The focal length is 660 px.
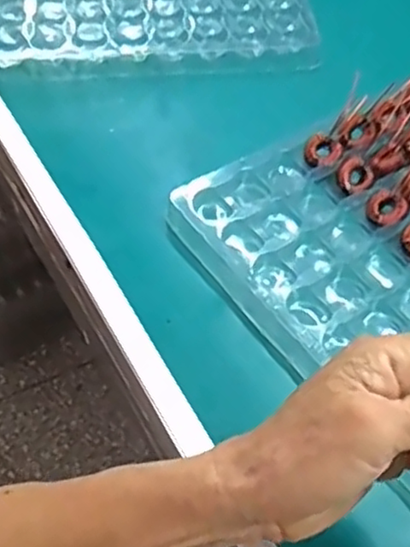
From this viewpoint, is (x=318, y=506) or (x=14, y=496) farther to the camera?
(x=14, y=496)

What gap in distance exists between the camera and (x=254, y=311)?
42.5cm

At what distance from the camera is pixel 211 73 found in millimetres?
574

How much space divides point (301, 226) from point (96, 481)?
237 mm

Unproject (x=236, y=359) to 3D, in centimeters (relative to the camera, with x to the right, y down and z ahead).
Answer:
(1.9, 5.4, 40.9)

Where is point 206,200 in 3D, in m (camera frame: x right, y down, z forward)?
(0.001, -0.050, 0.473)

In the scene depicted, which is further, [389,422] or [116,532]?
[116,532]

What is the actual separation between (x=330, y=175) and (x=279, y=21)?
7.66 inches

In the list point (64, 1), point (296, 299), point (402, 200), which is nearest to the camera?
point (296, 299)

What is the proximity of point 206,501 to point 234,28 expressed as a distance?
0.451 metres

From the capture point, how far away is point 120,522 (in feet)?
0.935

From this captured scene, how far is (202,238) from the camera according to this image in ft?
1.465

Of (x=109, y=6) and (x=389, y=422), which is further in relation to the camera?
(x=109, y=6)

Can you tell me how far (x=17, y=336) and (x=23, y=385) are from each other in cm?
10.5

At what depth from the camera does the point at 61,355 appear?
1191mm

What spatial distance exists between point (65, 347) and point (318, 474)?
1.000 m

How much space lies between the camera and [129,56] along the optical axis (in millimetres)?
573

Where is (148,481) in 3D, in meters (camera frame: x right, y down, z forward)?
(-0.025, 0.092, 0.286)

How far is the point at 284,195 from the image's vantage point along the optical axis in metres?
0.482

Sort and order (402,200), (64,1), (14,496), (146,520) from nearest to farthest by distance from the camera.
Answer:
(146,520), (14,496), (402,200), (64,1)

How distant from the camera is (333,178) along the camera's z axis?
1.595 feet

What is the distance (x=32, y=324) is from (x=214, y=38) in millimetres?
787

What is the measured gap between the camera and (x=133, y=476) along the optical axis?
0.957 ft
